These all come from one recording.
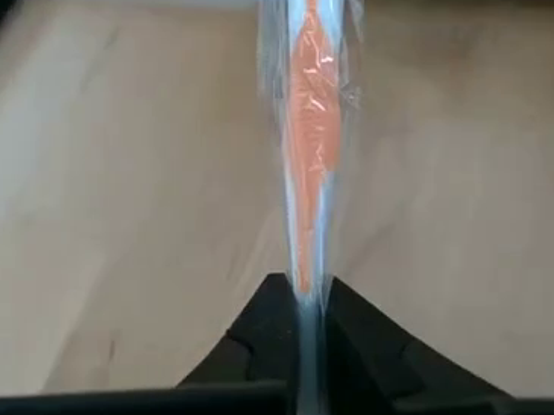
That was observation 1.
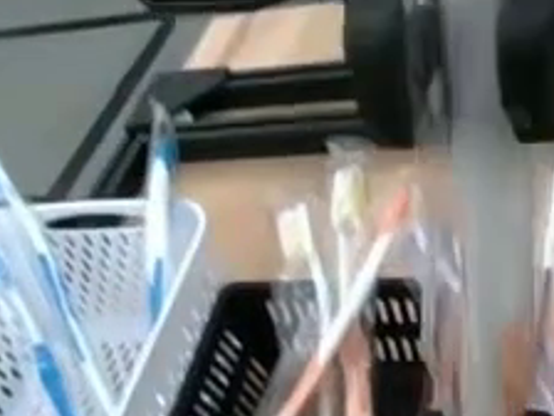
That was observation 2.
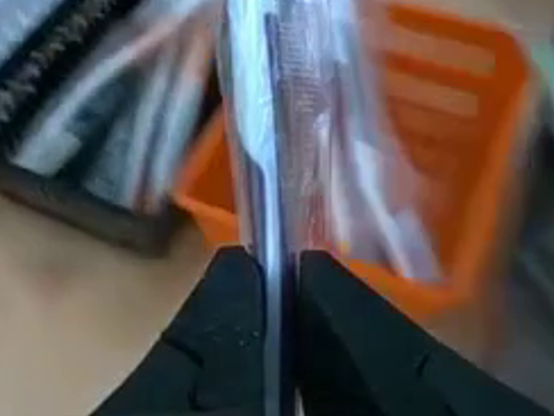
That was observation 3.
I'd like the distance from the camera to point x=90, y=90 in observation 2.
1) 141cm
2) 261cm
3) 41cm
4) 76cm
2) 261cm
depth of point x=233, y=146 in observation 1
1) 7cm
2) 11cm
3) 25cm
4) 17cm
4) 17cm
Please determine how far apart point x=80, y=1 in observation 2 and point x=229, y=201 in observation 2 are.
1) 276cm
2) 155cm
1) 276cm
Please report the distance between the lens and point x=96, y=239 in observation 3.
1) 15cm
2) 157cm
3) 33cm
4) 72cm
3) 33cm
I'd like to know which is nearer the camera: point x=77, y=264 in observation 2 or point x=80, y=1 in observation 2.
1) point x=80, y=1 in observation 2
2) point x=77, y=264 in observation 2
2) point x=77, y=264 in observation 2
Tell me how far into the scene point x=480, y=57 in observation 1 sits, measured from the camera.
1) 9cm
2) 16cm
2) 16cm
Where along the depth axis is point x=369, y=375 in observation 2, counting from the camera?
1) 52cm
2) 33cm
2) 33cm
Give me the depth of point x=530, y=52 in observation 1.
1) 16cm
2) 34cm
1) 16cm
